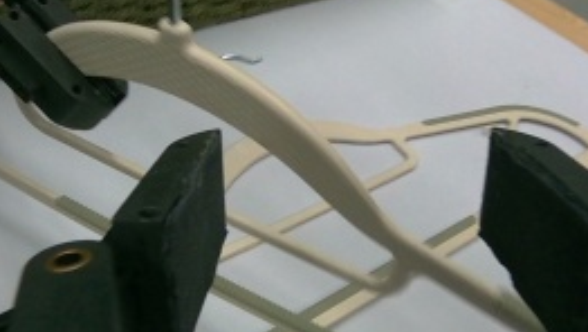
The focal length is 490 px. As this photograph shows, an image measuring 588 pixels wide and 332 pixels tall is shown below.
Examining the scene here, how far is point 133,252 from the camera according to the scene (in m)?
0.074

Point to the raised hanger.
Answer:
(288,120)

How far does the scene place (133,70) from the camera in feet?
0.455

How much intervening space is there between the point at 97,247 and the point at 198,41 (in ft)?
1.061

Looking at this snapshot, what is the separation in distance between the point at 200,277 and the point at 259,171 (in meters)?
0.205

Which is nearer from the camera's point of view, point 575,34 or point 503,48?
point 503,48

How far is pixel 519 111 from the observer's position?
0.347m

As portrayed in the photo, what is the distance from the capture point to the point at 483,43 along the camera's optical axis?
1.342 ft

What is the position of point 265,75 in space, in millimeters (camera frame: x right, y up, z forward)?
(-20, 67, 356)

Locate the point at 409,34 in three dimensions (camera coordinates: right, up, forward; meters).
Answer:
(0.100, 0.113, 0.409)

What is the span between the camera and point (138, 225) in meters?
0.073

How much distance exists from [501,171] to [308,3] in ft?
1.171

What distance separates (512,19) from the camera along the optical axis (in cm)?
44.3

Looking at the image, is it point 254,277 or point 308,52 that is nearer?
point 254,277

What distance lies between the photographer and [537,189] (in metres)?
0.087

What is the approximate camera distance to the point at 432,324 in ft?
0.791

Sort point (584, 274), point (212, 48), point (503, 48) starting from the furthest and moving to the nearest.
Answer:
point (503, 48), point (212, 48), point (584, 274)

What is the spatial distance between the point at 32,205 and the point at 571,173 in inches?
10.28
